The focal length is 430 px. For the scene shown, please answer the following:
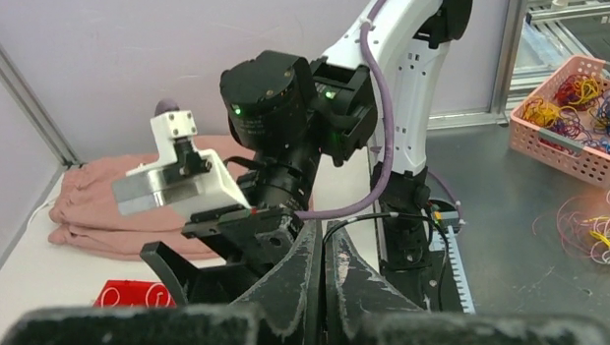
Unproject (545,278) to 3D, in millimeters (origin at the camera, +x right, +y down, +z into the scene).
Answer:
(370, 163, 629)

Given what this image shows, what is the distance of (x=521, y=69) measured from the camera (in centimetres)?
104.3

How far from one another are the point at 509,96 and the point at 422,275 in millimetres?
538

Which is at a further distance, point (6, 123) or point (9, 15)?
point (6, 123)

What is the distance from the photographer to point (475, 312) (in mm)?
611

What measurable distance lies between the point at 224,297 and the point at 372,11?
1.025 ft

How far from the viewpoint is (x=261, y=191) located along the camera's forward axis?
323mm

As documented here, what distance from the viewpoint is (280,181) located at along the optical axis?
33.0 centimetres

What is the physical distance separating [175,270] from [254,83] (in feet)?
0.479

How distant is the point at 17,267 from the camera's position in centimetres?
81.5

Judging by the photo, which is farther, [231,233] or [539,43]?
[539,43]

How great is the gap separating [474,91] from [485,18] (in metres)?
0.168

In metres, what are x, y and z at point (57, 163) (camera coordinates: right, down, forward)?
(-0.588, -0.021, 1.044)

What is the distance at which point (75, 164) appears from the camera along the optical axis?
1.070 metres

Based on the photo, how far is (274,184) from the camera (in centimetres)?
32.7

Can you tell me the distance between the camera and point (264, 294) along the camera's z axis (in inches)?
3.27

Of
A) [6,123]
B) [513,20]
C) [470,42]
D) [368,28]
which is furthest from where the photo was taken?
[6,123]

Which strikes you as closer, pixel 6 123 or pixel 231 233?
pixel 231 233

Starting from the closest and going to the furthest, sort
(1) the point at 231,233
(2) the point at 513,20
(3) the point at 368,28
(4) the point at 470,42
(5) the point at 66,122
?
(1) the point at 231,233 → (3) the point at 368,28 → (2) the point at 513,20 → (4) the point at 470,42 → (5) the point at 66,122

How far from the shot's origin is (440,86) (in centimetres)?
90.2

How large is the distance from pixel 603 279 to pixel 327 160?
0.530 metres

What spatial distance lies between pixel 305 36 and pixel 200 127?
0.335m

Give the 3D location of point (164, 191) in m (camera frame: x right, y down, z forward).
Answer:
(-0.081, 0.011, 0.253)
